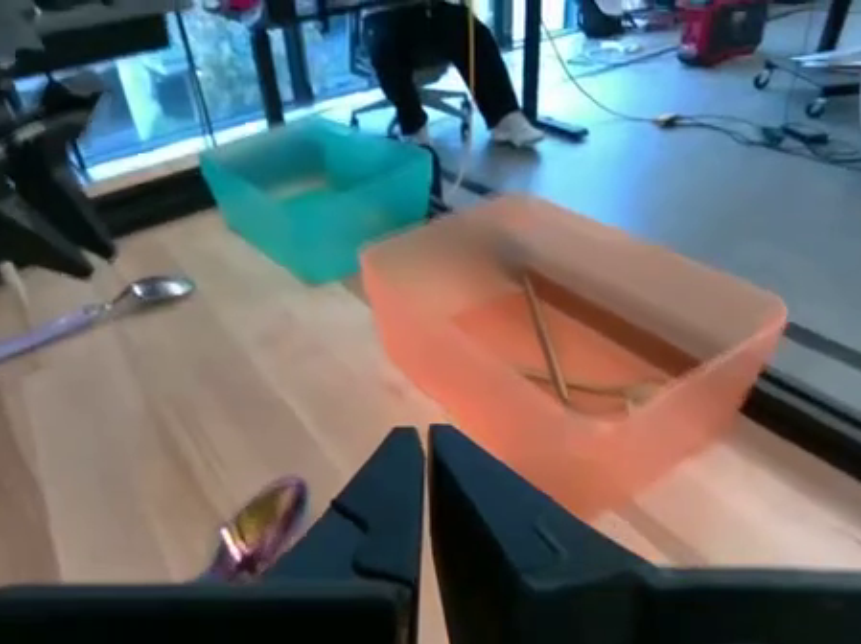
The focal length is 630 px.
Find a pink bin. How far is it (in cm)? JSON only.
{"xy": [666, 326], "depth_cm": 33.1}
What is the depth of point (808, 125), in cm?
271.6
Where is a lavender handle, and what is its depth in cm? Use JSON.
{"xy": [69, 324], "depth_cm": 45.4}
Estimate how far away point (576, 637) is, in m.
0.047
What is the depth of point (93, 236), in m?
0.355
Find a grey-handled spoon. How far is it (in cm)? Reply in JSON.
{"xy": [154, 290], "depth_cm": 47.3}
